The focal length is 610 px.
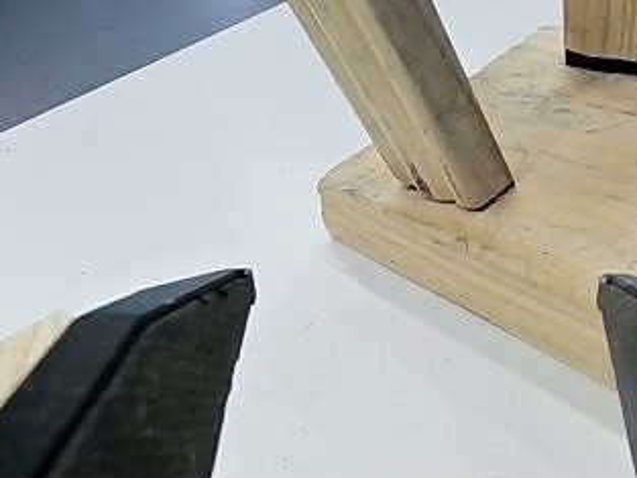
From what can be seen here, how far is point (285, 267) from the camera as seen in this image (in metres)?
0.231

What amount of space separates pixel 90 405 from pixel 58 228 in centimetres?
26.8

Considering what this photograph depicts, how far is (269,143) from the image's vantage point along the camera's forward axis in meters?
0.318

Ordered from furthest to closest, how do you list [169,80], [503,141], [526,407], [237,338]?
[169,80]
[503,141]
[526,407]
[237,338]

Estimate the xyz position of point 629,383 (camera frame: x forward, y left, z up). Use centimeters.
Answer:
(8.1, -4.4, -2.1)

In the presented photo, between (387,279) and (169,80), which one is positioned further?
(169,80)

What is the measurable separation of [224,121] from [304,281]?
16.4 centimetres

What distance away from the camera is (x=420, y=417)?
0.159m

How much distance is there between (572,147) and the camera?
18.9cm

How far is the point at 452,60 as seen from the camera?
6.20 inches

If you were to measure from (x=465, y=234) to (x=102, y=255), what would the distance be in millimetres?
169

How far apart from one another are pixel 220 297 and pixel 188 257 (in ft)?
0.560

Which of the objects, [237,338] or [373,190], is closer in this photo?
[237,338]

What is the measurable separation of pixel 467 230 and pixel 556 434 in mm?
62

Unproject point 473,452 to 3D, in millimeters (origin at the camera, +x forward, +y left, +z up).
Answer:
(146, -38, -53)

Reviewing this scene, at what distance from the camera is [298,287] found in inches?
8.66

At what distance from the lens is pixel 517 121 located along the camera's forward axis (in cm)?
21.3

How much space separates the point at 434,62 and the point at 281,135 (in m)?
0.174

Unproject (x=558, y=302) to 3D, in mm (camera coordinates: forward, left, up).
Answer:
(146, -60, -16)

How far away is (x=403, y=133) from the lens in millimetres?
173

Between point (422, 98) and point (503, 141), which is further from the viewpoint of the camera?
point (503, 141)

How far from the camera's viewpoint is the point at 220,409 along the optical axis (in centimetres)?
9.2

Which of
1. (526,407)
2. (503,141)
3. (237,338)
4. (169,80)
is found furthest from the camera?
(169,80)
